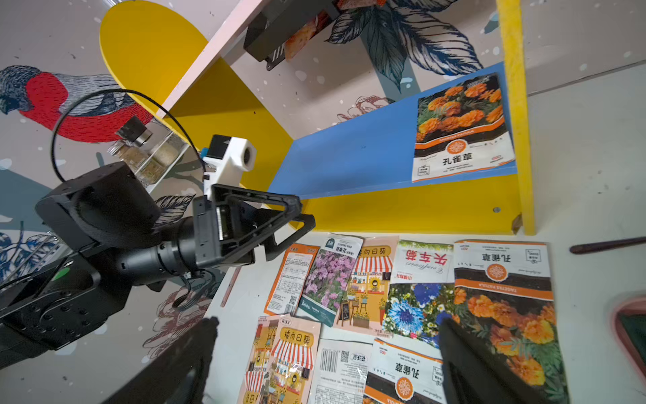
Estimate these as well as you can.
**Question:** I want to know how far the spot at <398, 209> is from the spot at <214, 372>. Answer in inches. Answer in a sentence.
**Answer:** The distance from the spot at <398, 209> to the spot at <214, 372> is 22.0 inches.

**Question:** Which is closer: the spot at <398, 209>, the spot at <170, 163>? Answer in a sentence.
**Answer:** Looking at the spot at <398, 209> and the spot at <170, 163>, the camera sits closer to the spot at <398, 209>.

**Question:** Of the spot at <292, 302> and the spot at <453, 255>, which is a longer way from the camera? Answer in a sentence.
**Answer:** Between the spot at <453, 255> and the spot at <292, 302>, the one that lies farther from the camera is the spot at <292, 302>.

**Question:** Camera-to-spot at <391, 73> range? Answer in inches. Tell me briefly.
**Answer:** The spot at <391, 73> is at a depth of 22.4 inches.

